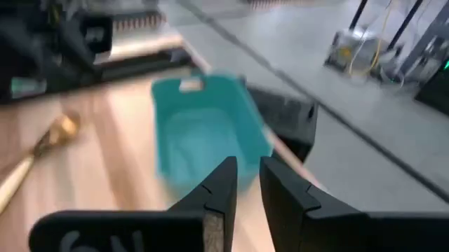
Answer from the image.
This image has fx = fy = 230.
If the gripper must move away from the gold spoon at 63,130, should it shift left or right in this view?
right

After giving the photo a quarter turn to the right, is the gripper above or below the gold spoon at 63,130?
below

